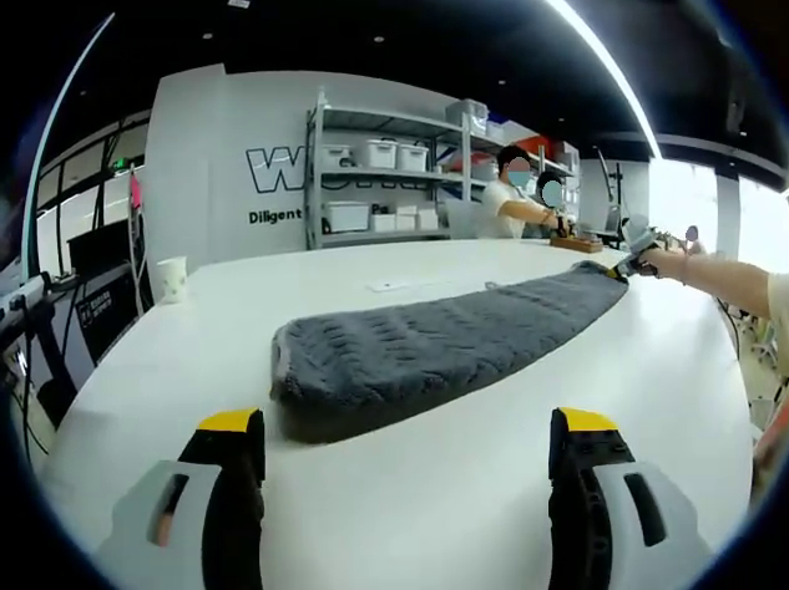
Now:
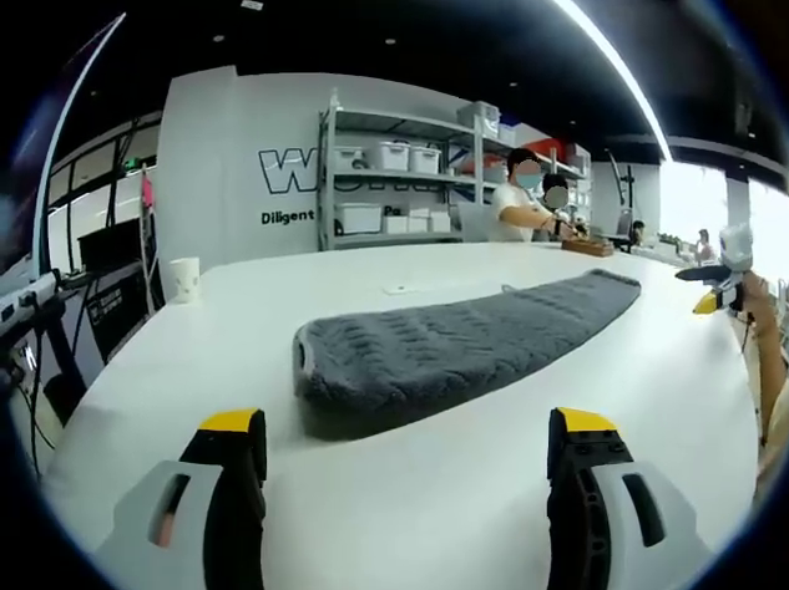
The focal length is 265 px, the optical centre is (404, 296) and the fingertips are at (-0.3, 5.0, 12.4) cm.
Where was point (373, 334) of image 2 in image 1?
[352, 333]
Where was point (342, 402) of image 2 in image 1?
[317, 405]
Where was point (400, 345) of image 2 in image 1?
[379, 345]
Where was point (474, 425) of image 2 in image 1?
[460, 425]
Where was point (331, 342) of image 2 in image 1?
[310, 342]
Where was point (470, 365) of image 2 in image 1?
[449, 364]
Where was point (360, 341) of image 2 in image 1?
[339, 341]
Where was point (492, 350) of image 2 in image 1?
[474, 348]
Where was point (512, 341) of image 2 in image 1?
[496, 339]
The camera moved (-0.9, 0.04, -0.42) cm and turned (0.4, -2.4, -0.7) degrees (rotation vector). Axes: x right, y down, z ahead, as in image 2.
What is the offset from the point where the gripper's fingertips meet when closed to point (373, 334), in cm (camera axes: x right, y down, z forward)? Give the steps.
In image 1: (352, 333)
Lens distortion: small
Corrected for the turn = (352, 333) rotated by (-0.4, 2.4, 0.7) degrees = (363, 334)
Parallax in x = 363 - 373 = -10 px
Pixels from centre = 363 - 404 = -41 px
Depth = (focal length * move right - pixels from centre * move ahead) / parallax = (265 * (-0.9) - (-41) * (-0.42)) / (-10) = (-238.5 - 17.22) / (-10) = -255.72 / (-10) = 25.6 cm
Right of the camera = (x - centre x) * depth / focal length = (373 - 404) * 25.6 / 265 = -3.0 cm
Down from the camera = (y - centre y) * depth / focal length = (334 - 296) * 25.6 / 265 = 3.7 cm
Offset = (right, down, depth) - fingertips = (-3.0, 3.7, 25.6) - (-0.3, 5.0, 12.4) = (-2.7, -1.3, 13.2) cm
Between the fingers? no
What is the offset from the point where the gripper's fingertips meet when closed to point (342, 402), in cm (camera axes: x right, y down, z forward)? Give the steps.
In image 1: (317, 405)
Lens distortion: too large to triangulate
Depth by eye ~ 15.3 cm
Right of the camera ~ -3.9 cm
Down from the camera ~ 6.6 cm
Offset = (right, down, depth) - fingertips = (-3.9, 6.6, 15.3) - (-0.3, 5.0, 12.4) = (-3.6, 1.6, 2.9) cm
Between the fingers? no
